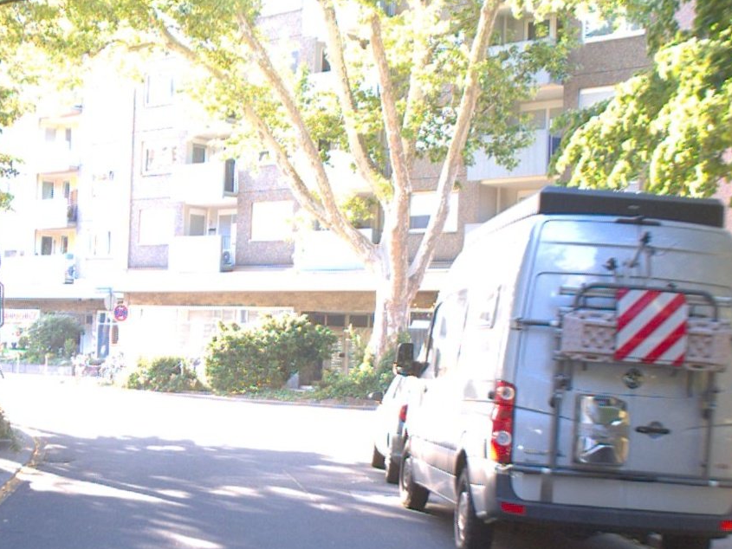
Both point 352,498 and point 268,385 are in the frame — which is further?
point 268,385

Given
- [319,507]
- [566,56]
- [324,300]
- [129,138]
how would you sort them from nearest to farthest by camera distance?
[319,507] → [566,56] → [324,300] → [129,138]

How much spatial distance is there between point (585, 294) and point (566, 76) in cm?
2991

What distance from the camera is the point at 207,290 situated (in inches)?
2113

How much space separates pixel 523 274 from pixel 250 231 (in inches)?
1748

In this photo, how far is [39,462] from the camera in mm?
19239

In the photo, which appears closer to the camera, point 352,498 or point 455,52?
point 352,498

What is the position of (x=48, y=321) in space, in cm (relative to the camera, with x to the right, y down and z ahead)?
(-1451, 203, 6302)

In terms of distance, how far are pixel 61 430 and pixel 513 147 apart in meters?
18.5

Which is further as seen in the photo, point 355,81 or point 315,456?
point 355,81

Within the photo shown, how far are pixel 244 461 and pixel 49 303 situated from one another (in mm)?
54021

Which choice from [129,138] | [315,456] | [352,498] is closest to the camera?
[352,498]

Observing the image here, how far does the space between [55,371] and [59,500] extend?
4814 centimetres

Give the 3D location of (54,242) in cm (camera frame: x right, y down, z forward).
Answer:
(-1664, -163, 7389)

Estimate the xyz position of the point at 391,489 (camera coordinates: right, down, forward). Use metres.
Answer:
(0.31, 2.45, 16.69)

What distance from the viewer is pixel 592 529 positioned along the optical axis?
11.1 meters

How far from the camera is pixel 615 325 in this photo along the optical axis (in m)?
10.1

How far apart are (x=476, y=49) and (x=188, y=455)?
806 inches

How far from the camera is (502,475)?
10.2 meters

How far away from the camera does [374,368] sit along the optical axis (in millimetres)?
39414

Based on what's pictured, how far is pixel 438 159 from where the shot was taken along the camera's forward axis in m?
42.6

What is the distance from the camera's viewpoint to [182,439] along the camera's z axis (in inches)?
936

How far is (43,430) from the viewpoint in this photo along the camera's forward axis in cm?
2457
